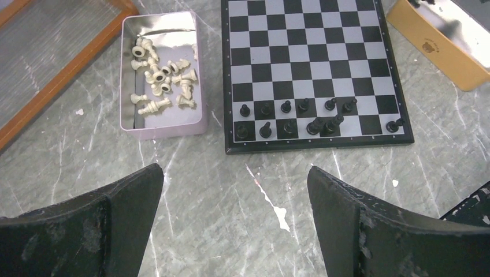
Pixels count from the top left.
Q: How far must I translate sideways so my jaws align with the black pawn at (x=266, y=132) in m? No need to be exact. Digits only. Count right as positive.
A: 0.04
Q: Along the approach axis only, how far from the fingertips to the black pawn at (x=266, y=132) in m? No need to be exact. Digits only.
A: 0.16
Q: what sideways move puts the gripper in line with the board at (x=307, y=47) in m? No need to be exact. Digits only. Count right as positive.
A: 0.11
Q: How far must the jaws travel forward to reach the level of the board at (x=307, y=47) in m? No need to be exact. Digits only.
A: 0.30
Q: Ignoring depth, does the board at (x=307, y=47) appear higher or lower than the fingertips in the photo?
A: higher
